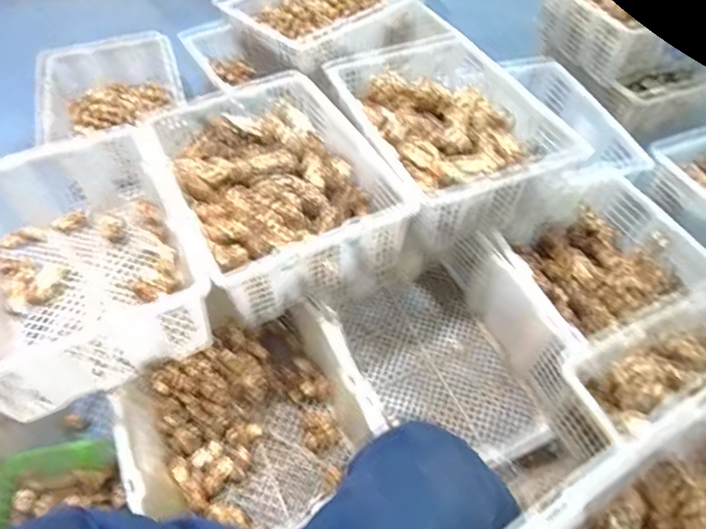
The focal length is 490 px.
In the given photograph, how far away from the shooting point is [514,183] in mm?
856

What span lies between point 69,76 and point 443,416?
1353 millimetres

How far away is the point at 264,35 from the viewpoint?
1.208 m

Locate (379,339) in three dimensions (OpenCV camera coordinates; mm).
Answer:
(53, 153, 993)

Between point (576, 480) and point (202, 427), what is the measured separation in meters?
0.657

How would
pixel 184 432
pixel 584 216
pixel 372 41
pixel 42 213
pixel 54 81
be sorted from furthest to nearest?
pixel 54 81
pixel 372 41
pixel 584 216
pixel 42 213
pixel 184 432

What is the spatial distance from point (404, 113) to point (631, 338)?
65.4 centimetres

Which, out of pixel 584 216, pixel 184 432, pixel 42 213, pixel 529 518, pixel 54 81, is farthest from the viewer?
pixel 54 81

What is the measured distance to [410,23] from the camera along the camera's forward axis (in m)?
1.304

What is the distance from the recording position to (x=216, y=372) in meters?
0.929

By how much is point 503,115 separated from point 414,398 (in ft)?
1.941

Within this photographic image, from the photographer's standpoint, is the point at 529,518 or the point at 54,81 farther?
the point at 54,81

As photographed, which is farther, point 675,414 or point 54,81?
point 54,81

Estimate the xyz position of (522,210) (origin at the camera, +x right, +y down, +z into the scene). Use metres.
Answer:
(0.340, -0.108, 0.972)

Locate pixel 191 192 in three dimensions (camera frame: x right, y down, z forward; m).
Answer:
(-0.295, -0.132, 0.888)

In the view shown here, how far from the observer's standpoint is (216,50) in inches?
58.53

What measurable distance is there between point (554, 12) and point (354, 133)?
29.01 inches

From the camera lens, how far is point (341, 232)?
77.0 cm

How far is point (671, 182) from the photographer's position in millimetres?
1125

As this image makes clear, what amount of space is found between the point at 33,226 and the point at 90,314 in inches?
9.98

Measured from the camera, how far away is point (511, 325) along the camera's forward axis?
92.9cm

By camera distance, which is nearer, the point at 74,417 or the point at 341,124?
the point at 74,417

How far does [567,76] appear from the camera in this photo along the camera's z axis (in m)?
1.267
